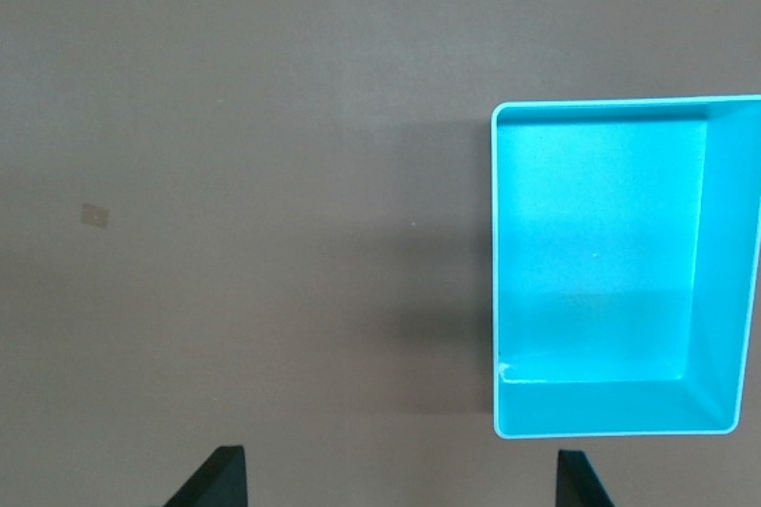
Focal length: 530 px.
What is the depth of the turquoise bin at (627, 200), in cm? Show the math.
Physical size ≈ 25.4 cm
Edge pixels: (492, 267), (755, 265)
Size in pixels = √((755 − 492)² + (267 − 265)²) = 263 px
Depth = focal length × physical size / size in pixels = 530 × 25.4 / 263 = 51.2 cm
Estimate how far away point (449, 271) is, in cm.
59.0
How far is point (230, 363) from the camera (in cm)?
62.2
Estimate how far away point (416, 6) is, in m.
0.53
